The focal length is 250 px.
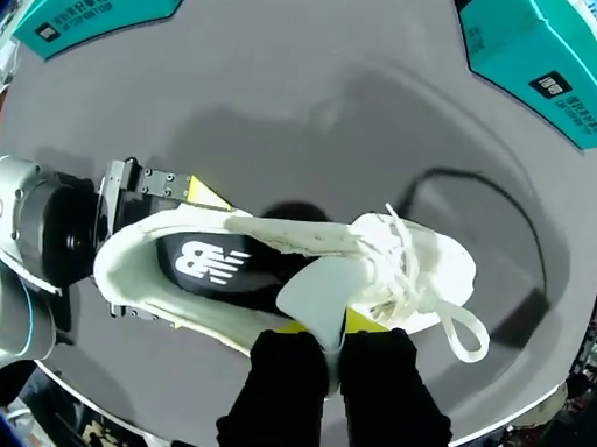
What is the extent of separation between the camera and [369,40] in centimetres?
21.5

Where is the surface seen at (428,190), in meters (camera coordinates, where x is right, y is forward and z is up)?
(0.132, 0.227, 0.034)

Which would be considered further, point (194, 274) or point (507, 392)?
point (507, 392)

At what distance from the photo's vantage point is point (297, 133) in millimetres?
220

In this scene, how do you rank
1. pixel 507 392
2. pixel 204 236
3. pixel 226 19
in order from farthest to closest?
1. pixel 507 392
2. pixel 226 19
3. pixel 204 236

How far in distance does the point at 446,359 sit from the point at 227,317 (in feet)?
0.880

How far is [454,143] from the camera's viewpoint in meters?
0.225

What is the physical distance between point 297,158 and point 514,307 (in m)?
0.361

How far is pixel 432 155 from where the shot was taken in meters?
0.225

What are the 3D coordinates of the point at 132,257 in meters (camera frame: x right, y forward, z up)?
(-0.108, 0.132, -0.022)

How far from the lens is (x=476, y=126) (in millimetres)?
224

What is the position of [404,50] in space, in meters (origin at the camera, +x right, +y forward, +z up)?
(0.116, 0.217, 0.204)

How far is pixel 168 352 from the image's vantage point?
0.229 metres

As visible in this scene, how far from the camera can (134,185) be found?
6.58 inches

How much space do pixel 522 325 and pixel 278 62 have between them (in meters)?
0.500

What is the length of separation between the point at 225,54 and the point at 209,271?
0.721 ft

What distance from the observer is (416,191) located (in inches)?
8.91

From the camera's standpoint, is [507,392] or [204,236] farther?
[507,392]

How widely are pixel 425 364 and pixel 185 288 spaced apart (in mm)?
278

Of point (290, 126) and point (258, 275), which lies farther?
point (290, 126)

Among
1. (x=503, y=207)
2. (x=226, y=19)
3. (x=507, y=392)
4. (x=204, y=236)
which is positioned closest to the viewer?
(x=204, y=236)

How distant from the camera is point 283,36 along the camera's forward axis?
0.213 metres

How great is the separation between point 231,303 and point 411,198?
0.632 feet
